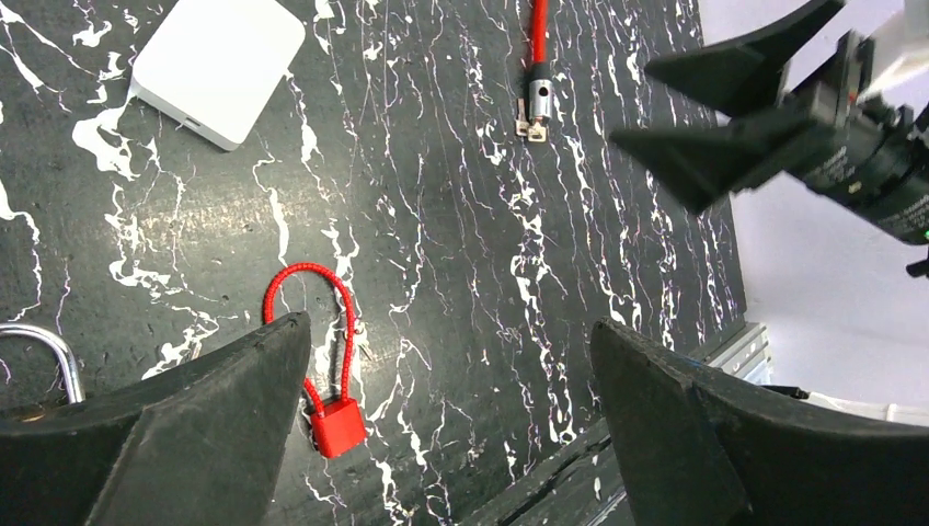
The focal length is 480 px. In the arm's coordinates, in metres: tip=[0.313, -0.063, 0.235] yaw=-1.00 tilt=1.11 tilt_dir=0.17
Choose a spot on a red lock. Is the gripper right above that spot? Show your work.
Red lock: at (335, 429)
Where the gripper would land: (247, 315)
Offset right in the image ≈ 0.057 m
Offset up in the image ≈ -0.079 m
Image right, in the arm's axes = (cos(yaw), sin(yaw)) = (cos(-1.00), sin(-1.00)) = (0.540, -0.841)
Image up, in the arm's axes = (-sin(yaw), cos(yaw)) = (0.841, 0.540)
Move = offset right · image right + offset up · image up = 0.057 · (0.540, -0.841) + (-0.079) · (0.841, 0.540) = (-0.036, -0.091) m
New position = tip + move = (0.313, -0.063) + (-0.036, -0.091) = (0.277, -0.154) m
Distance to move = √((-0.036)² + (-0.091)²) = 0.098 m
Lined up (within 0.02 m)? 0.098 ≥ 0.02, so no
